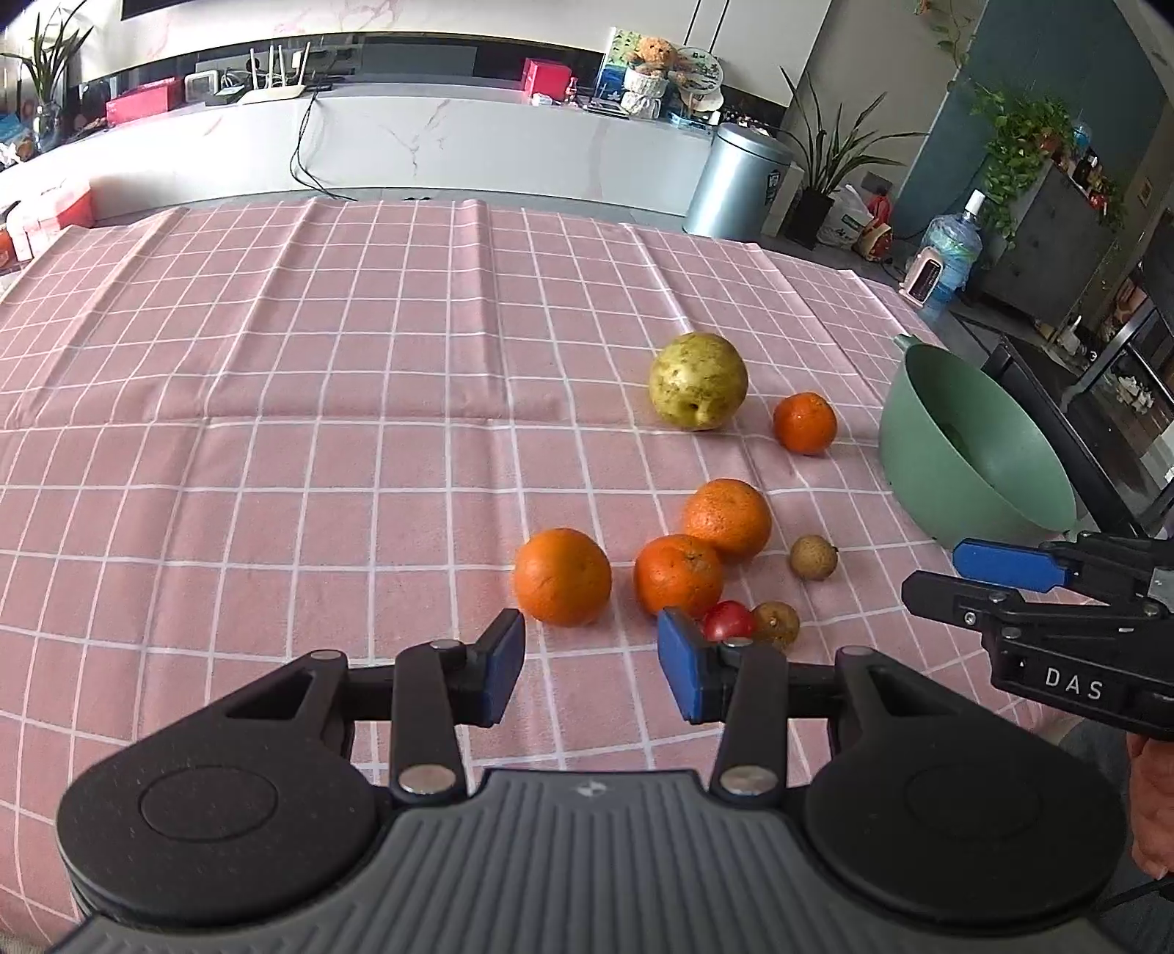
**Question:** Is the tiny yellow fruit seen at [813, 558] neither left of the centre nor in the exact middle of the photo?
A. no
B. yes
**Answer:** B

**Question:** If a sorter got both items wrong, which would it have put in the 'small' bin: the tiny yellow fruit seen at [813, 558] or the yellowish-green fruit seen at [698, 382]?
A. the tiny yellow fruit
B. the yellowish-green fruit
**Answer:** B

**Question:** Could the robot's hand less easily wrap fully around the tiny yellow fruit seen at [813, 558] than around the yellowish-green fruit seen at [698, 382]?
A. no
B. yes
**Answer:** A

